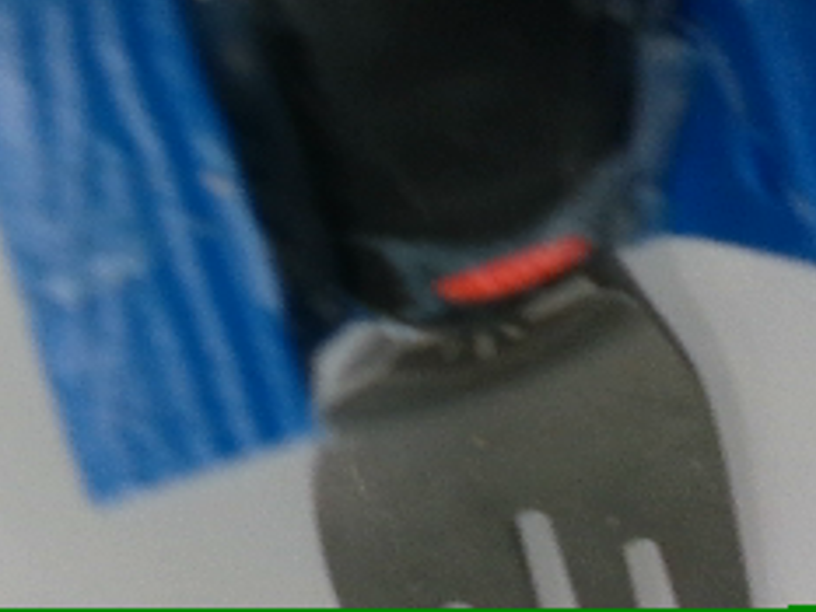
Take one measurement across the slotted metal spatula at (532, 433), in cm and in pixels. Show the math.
Real size ≈ 3.9 cm
Endpoints: (337, 433), (716, 433)
Size in the image = 716 − 337 = 379 px
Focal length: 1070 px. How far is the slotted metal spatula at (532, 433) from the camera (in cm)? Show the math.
Depth = focal length × real size / size in the image = 1070 × 3.9 / 379 = 11.0 cm
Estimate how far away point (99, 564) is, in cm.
11.0
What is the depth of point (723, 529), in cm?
11.4
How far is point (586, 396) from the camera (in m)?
0.106
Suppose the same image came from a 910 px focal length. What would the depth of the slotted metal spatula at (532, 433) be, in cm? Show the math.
Depth = focal length × real size / size in the image = 910 × 3.9 / 379 = 9.4 cm
